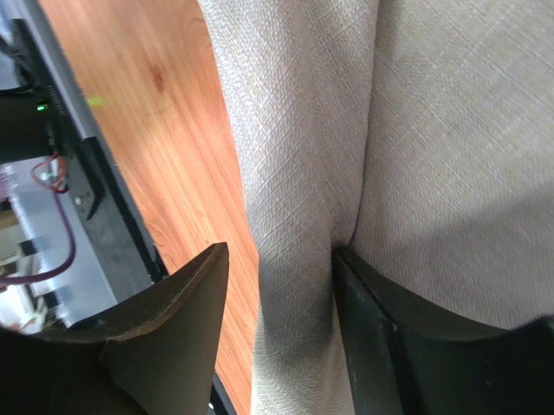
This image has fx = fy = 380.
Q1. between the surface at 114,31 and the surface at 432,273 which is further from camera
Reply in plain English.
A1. The surface at 114,31 is the more distant one.

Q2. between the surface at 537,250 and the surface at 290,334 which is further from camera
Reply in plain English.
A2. The surface at 290,334 is the more distant one.

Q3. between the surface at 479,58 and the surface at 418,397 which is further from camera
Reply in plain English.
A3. The surface at 479,58 is the more distant one.

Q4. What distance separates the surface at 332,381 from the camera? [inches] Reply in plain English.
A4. The depth is 5.6 in.

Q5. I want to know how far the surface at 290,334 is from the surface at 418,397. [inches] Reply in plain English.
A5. The distance is about 2.9 in.

